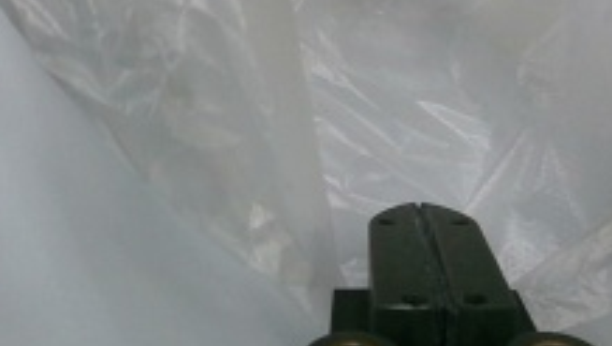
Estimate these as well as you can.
| the surface at (430, 319) depth estimate (centimeters) | 7.5 |
| the surface at (206, 173) z-depth (centimeters) | 16.9 |
| depth at the surface at (352, 316) (centimeters) | 8.5 |
| camera depth of the surface at (231, 212) (centimeters) | 16.5 |
